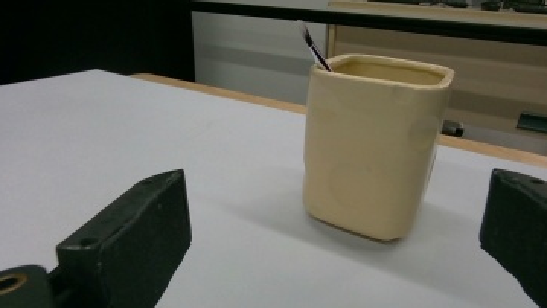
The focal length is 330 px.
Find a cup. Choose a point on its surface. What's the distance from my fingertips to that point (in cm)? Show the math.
Where the fingertips would meet: pixel (333, 182), depth ≈ 11.2 cm
Cup: pixel (378, 99), depth ≈ 18.0 cm
Ahead = object depth - fingertip depth = 18.0 - 11.2 = 6.8 cm
Right of the fingertips ≈ 3.0 cm
Down from the fingertips ≈ -4.1 cm
Distance = √(ahead² + right² + down²) = √(6.8² + 3.0² + (-4.1)²) = 8.5 cm
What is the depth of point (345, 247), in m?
0.22
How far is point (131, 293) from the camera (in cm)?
6.6
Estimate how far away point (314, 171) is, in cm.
22.0
